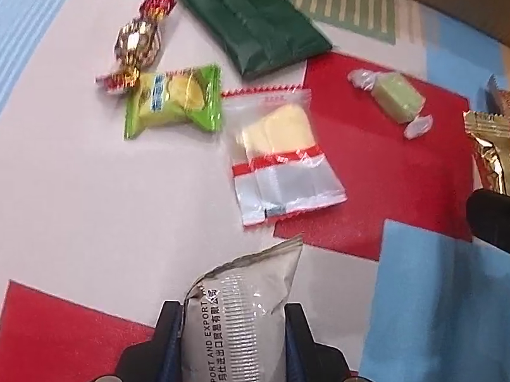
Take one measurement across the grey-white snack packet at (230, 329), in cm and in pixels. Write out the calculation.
True size ~ 2.8 cm
Edges: (182, 326), (285, 334)
Apparent size = sqrt((285 - 182)**2 + (334 - 326)**2) = 103 px
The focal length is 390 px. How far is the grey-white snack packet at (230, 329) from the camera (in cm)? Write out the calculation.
Distance = focal length * true size / apparent size = 390 * 2.8 / 103 = 10.6 cm
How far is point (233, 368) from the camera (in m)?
0.096
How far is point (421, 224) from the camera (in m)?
0.163
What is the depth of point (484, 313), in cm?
15.3
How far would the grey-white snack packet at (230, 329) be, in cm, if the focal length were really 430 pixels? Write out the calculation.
Distance = focal length * true size / apparent size = 430 * 2.8 / 103 = 11.7 cm
